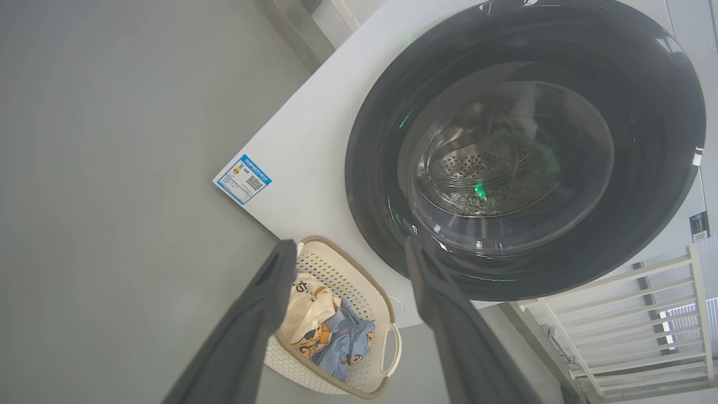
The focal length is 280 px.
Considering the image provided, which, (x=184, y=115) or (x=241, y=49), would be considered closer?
(x=184, y=115)

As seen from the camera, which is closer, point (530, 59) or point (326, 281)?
point (530, 59)

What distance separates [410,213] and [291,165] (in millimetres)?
218

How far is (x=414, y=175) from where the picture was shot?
0.46m

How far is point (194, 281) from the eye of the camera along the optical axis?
0.44 metres

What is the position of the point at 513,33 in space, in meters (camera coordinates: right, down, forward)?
(0.168, -0.175, 0.296)

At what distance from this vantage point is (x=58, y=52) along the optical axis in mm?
430

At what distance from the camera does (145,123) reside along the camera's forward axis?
1.635 feet

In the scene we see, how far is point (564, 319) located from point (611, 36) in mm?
1717

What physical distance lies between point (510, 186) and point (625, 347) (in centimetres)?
182.7

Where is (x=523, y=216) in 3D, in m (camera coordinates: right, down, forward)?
(0.283, 0.037, 0.477)

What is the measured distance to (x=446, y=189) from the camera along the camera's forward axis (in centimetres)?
49.0

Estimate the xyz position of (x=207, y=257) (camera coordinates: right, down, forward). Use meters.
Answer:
(-0.261, 0.109, 0.479)

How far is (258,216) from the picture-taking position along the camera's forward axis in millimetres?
559

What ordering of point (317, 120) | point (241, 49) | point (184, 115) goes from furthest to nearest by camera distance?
1. point (241, 49)
2. point (184, 115)
3. point (317, 120)

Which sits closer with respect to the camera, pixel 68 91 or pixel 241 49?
pixel 68 91

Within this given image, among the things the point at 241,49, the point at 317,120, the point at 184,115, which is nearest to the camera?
the point at 317,120

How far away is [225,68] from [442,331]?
843mm

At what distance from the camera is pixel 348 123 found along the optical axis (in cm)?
40.6

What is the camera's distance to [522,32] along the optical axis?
0.967ft

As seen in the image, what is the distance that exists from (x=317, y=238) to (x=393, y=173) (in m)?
0.20

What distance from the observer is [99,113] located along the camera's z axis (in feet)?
1.45

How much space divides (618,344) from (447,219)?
1.80m
